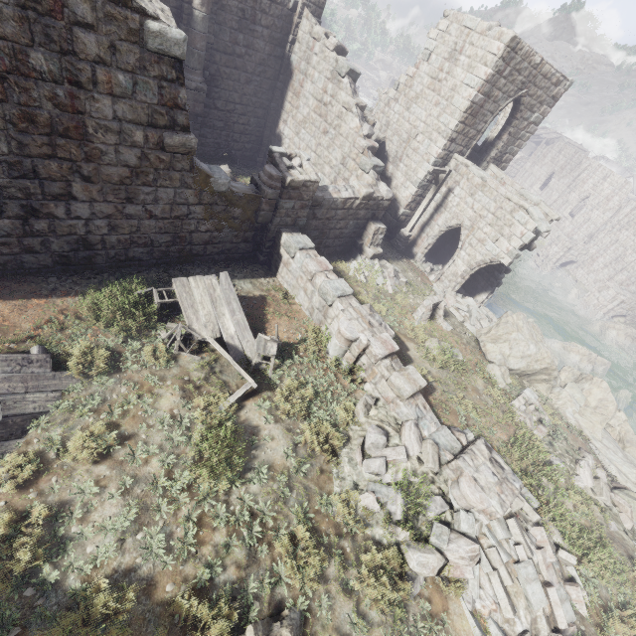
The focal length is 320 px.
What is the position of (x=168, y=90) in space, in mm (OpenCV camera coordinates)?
(-3191, -4845, 6785)

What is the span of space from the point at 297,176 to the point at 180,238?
407 cm

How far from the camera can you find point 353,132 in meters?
13.9

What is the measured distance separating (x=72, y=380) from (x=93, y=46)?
6.26 m

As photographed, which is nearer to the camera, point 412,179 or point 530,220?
point 530,220

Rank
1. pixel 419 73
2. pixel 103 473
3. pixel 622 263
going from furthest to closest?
pixel 622 263 → pixel 419 73 → pixel 103 473

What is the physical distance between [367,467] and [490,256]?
1240cm

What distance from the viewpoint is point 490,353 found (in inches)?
483

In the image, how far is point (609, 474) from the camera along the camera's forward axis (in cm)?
1073

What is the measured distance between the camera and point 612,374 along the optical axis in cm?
2347

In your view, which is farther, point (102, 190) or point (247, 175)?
point (247, 175)

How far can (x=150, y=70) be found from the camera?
6.38 m

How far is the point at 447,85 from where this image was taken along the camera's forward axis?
15.1 metres

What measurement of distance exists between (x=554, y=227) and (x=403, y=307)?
4038cm

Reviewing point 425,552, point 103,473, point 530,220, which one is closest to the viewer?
point 103,473

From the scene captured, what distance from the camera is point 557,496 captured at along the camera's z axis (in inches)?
311

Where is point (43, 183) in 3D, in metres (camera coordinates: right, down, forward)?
(-5.86, -2.87, 6.78)

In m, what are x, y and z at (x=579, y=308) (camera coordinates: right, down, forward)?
(25.50, -0.92, 30.97)

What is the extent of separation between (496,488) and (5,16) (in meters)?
12.3

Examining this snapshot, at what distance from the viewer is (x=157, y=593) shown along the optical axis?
15.4 feet

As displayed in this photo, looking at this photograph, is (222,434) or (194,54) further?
(194,54)

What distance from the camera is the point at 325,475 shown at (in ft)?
22.6

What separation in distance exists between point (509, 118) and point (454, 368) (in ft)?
45.5
